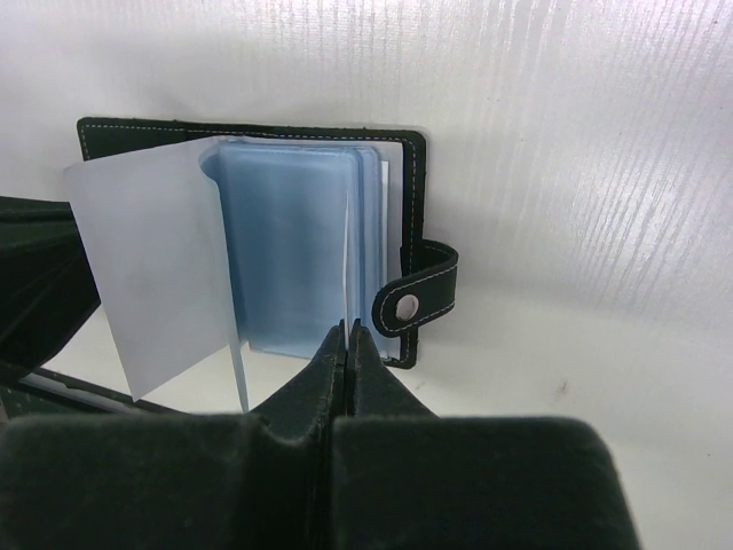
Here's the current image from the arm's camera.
Prompt: Of the two, point (146, 290) and point (378, 356), which is closest to the camera?
Response: Point (378, 356)

Prompt: ok so point (171, 33) and point (424, 402), which one is further away from the camera in this shot
Response: Point (424, 402)

Prompt: Where along the depth axis is point (40, 253), counting from the camera?
Response: Roughly 16.2 cm

Prompt: Now find how far point (424, 402) is from point (171, 33).
Response: Roughly 19.0 cm

Prompt: How far from the camera would you say point (609, 240) is?
Response: Roughly 15.7 cm

Prompt: I need the actual distance from point (684, 393) to point (146, 290), not the on-screen one.
Response: Roughly 20.9 cm

Prompt: Depth of point (684, 393) from the viewer?
Response: Roughly 17.5 cm

Prompt: Any idea how far point (378, 356) is from point (609, 240)?
Response: Roughly 9.9 cm

